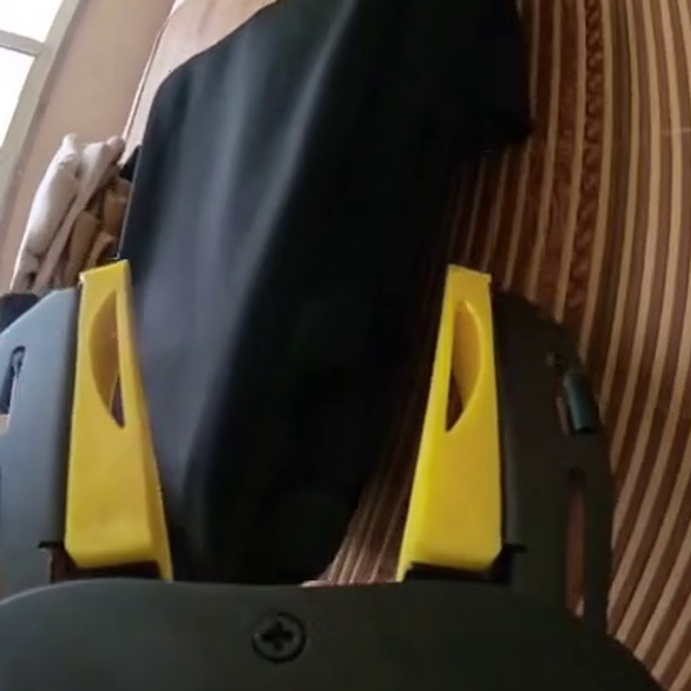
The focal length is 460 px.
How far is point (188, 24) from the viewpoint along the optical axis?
0.865 metres

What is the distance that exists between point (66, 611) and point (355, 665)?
0.035 metres

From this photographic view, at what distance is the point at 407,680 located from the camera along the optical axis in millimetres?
47

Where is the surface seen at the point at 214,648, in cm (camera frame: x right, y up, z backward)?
(-1.4, -3.5, -4.7)

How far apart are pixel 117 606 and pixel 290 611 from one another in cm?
2.1

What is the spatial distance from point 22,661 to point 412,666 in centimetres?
4.5

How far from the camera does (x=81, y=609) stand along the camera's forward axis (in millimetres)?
47

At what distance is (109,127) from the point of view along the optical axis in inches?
60.30

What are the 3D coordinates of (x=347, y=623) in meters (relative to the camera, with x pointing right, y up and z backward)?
(0.001, -0.033, -0.051)

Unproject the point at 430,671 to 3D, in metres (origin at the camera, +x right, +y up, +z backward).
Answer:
(0.011, -0.038, -0.048)

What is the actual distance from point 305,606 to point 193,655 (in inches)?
0.56

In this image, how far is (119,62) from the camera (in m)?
1.485

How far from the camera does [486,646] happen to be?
0.050 m

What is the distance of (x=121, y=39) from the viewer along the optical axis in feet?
4.806

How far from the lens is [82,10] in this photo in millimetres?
1359

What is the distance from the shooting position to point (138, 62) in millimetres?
1525
